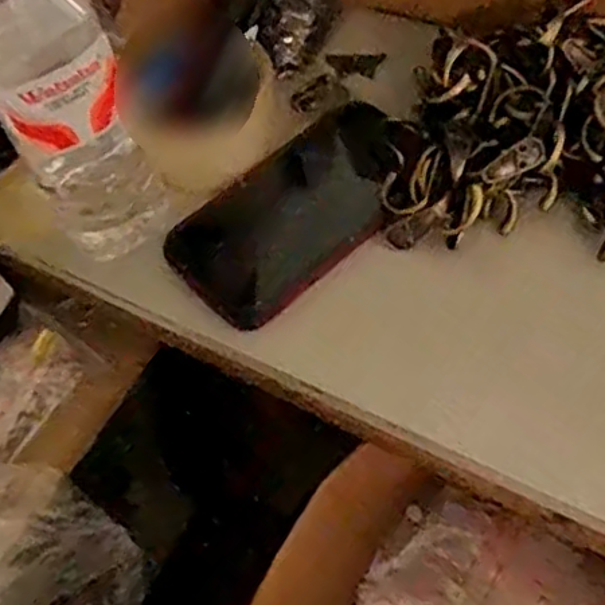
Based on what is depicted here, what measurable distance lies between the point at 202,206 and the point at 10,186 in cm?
11.4

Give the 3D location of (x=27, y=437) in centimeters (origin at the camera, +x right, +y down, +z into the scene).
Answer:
(-16.6, 8.0, 51.3)

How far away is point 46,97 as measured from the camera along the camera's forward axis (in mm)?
371

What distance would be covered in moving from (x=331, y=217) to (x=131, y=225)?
117mm

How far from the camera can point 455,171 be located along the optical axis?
46.1 centimetres

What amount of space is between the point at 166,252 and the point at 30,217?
0.296ft

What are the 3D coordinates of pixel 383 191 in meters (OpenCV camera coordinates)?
(0.047, -0.065, 0.481)

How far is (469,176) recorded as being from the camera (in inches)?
18.19

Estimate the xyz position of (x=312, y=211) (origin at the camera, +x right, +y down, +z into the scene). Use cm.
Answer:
(0.6, -5.3, 48.4)

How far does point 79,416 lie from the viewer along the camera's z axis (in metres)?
0.525

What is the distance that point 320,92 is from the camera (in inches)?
20.95

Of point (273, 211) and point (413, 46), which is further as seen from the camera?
point (413, 46)

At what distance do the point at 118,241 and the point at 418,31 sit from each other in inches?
9.97

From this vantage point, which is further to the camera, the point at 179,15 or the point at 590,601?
the point at 590,601

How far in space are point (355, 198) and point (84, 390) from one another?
0.207 metres

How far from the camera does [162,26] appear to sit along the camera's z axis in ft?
1.503

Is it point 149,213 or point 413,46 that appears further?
point 413,46

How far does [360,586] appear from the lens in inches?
20.77

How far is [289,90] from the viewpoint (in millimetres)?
539

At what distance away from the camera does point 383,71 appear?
550mm

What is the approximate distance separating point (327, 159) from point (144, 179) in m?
0.108
